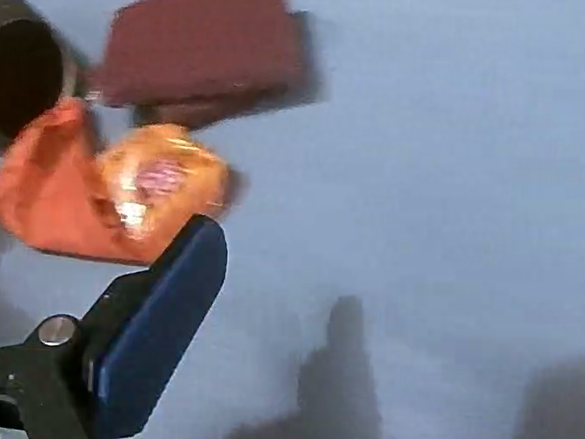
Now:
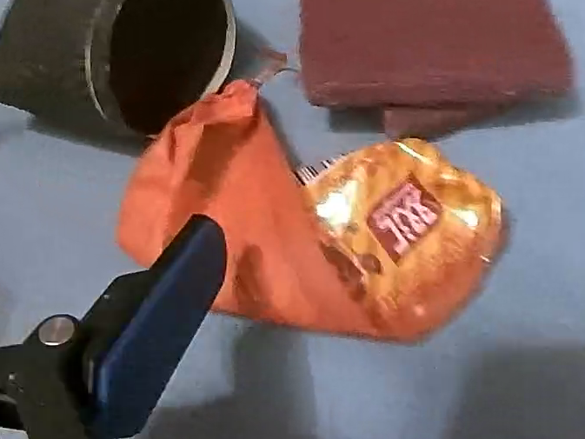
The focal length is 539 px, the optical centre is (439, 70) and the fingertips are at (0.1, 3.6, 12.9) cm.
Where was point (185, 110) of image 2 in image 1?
[35, 119]
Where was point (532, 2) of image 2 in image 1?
[273, 14]
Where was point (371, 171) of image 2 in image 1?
[137, 148]
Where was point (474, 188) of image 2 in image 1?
[203, 154]
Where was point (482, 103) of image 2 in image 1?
[223, 94]
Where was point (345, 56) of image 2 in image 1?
[129, 70]
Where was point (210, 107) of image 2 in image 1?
[49, 116]
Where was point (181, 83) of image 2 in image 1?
[40, 102]
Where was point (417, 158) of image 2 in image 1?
[164, 136]
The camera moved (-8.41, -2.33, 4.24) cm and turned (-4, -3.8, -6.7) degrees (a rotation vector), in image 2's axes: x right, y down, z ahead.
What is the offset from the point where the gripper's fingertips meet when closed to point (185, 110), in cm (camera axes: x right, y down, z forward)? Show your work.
Match in image 1: (35, 119)
Lens distortion: too large to triangulate
Depth: about 15.0 cm
Right of the camera: about -7.7 cm
Down from the camera: about 1.2 cm
From the fingertips = (right, down, depth) - fingertips = (-7.7, 1.2, 15.0) - (0.1, 3.6, 12.9) = (-7.8, -2.4, 2.1) cm
If I closed now, would that point be between the fingertips? no
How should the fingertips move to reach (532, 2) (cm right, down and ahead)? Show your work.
Match in image 1: (273, 14)
Lens distortion: small
Without the rotation = (273, 14) rotated by (4, 3.8, 6.7) degrees = (320, -40)
Disparity in x = 320 - 532 = -212 px
Pixels from centre = 320 - 439 = -119 px
Depth = (focal length * move right - pixels from centre * move ahead) / disparity = (539 * (-8.41) - (-119) * 4.24) / (-212) = (-4532.99 - (-504.56)) / (-212) = -4028.43 / (-212) = 19.0 cm
Right of the camera = (x - centre x) * depth / focal length = (532 - 439) * 19.0 / 539 = 3.3 cm
Down from the camera = (y - centre y) * depth / focal length = (2 - 70) * 19.0 / 539 = -2.4 cm
From the fingertips = (right, down, depth) - fingertips = (3.3, -2.4, 19.0) - (0.1, 3.6, 12.9) = (3.2, -6.0, 6.1) cm
If I closed now, would that point be between the fingertips? no
